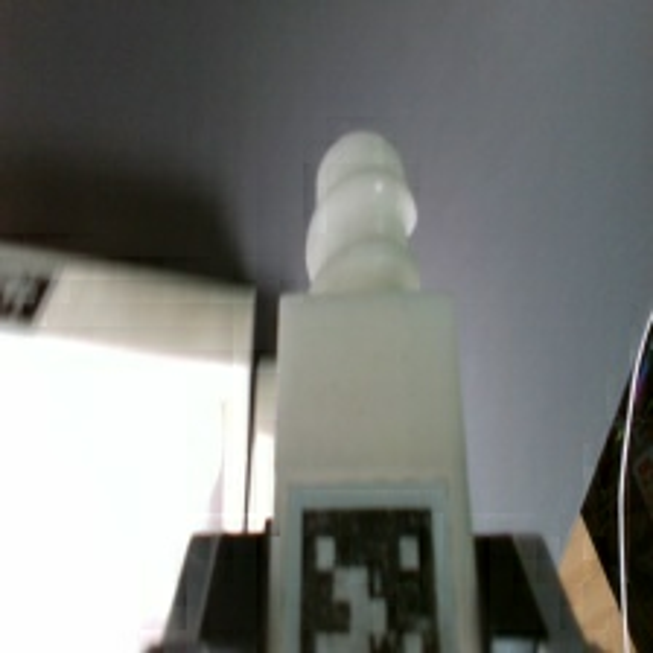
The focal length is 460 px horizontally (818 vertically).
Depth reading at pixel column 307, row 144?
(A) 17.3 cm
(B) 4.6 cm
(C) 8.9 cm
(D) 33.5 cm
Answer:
A
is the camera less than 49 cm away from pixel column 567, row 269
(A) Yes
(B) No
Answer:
A
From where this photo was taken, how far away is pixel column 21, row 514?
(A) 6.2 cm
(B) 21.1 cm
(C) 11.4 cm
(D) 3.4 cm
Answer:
B
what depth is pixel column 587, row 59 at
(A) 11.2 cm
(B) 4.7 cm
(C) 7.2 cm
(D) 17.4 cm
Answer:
D
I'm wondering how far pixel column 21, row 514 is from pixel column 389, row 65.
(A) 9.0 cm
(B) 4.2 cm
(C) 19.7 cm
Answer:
C
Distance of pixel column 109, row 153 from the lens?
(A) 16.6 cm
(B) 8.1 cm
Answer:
A
